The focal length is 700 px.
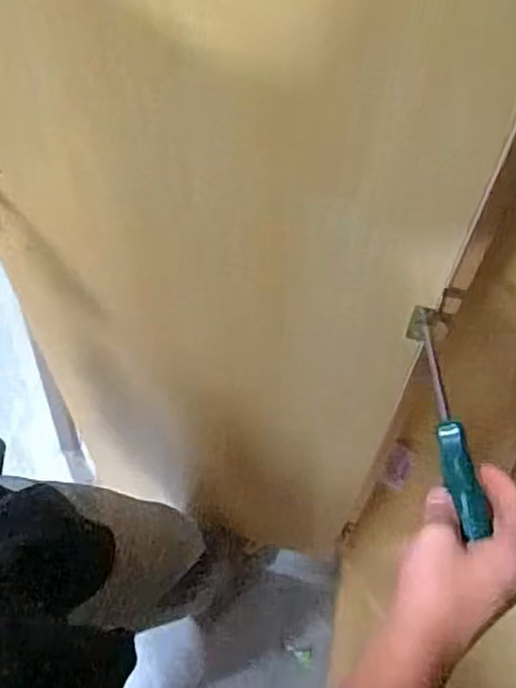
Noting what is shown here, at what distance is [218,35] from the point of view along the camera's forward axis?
1.308 ft

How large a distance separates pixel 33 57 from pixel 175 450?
540 mm

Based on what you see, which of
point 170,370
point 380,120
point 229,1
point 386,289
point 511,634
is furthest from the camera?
point 511,634

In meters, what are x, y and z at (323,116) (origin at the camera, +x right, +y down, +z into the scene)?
(0.041, -0.141, 0.430)

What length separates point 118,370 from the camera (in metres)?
0.79

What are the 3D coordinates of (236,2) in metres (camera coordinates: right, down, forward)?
(-0.012, -0.187, 0.379)

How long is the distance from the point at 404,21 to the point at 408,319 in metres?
0.26

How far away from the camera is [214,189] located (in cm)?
52.1

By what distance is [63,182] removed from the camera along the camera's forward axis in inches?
21.76

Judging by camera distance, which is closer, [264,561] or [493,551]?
[493,551]

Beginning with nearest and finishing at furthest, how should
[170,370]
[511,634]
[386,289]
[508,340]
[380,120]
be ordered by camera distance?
[380,120]
[386,289]
[170,370]
[508,340]
[511,634]

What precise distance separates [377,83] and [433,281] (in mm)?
173

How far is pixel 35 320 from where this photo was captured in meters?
0.74

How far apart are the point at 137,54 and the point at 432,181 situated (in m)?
0.20

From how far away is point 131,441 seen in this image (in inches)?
35.68

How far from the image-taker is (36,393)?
1538 millimetres

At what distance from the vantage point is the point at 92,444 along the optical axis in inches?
36.53

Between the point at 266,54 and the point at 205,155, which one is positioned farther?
the point at 205,155

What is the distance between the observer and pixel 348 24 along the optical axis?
1.234 ft

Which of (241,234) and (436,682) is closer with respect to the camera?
(436,682)

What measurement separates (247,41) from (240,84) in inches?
1.28

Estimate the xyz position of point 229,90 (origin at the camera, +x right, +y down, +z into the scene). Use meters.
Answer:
(-0.018, -0.159, 0.434)

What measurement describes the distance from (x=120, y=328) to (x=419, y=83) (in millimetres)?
424
